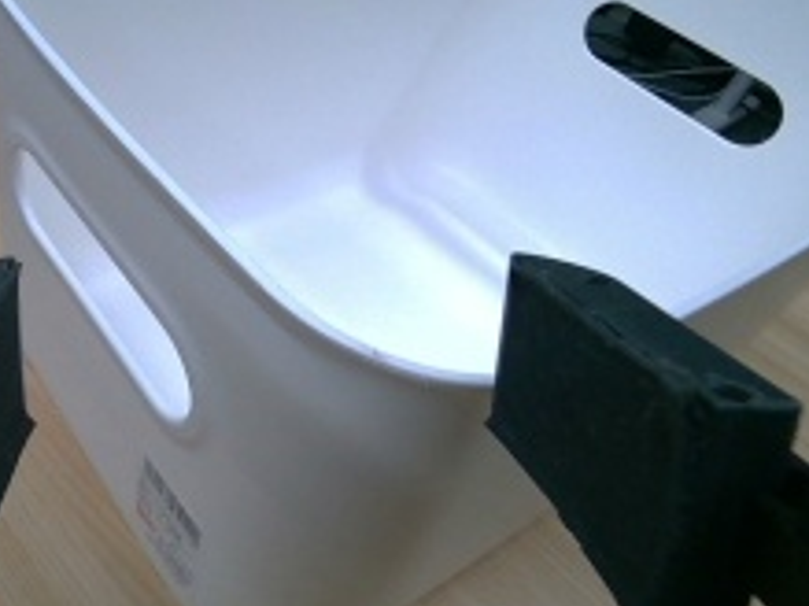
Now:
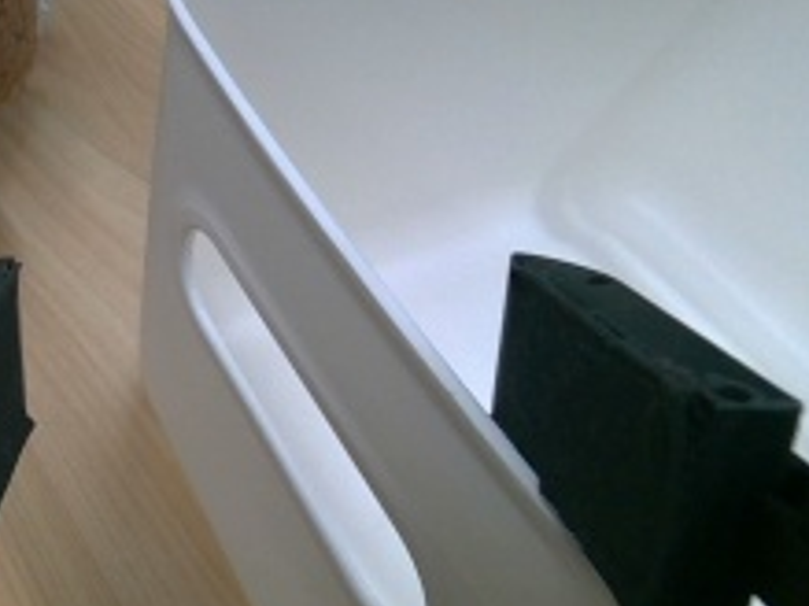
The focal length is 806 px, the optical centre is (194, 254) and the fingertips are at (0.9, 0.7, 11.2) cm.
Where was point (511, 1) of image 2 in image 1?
out of view
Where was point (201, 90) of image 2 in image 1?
[18, 39]
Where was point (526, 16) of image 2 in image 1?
[317, 5]
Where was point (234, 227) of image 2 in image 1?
[55, 146]
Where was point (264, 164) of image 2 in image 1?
[79, 106]
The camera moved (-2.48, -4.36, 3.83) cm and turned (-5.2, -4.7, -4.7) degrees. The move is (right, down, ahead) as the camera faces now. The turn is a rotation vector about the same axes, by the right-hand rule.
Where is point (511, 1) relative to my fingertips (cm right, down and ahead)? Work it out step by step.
Match in image 1: out of view, so can't triangulate
Estimated depth ≈ 25.7 cm
Right of the camera = (x - centre x) × depth / focal length = (511 - 194) × 25.7 / 806 = 10.1 cm
Down from the camera = (y - centre y) × depth / focal length = (1 - 254) × 25.7 / 806 = -8.1 cm
Offset = (right, down, depth) - fingertips = (10.1, -8.1, 25.7) - (0.9, 0.7, 11.2) = (9.2, -8.8, 14.5) cm
Between the fingers? no
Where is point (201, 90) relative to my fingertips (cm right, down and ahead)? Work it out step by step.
Match in image 1: (18, 39)
Lens distortion: small
With the camera's turn undone = (18, 39) rotated by (5.2, 4.7, 4.7) degrees = (103, -49)
Disparity in y = -49 - 90 = -139 px
Pixels from centre = -49 - 254 = -303 px
Depth = (focal length × move down - pixels from centre × move ahead) / disparity = (806 × (-4.36) - (-303) × 3.83) / (-139) = (-3514.16 - (-1160.49)) / (-139) = -2353.67 / (-139) = 16.9 cm
Right of the camera = (x - centre x) × depth / focal length = (201 - 194) × 16.9 / 806 = 0.1 cm
Down from the camera = (y - centre y) × depth / focal length = (90 - 254) × 16.9 / 806 = -3.4 cm
Offset = (right, down, depth) - fingertips = (0.1, -3.4, 16.9) - (0.9, 0.7, 11.2) = (-0.8, -4.1, 5.7) cm
Between the fingers? no
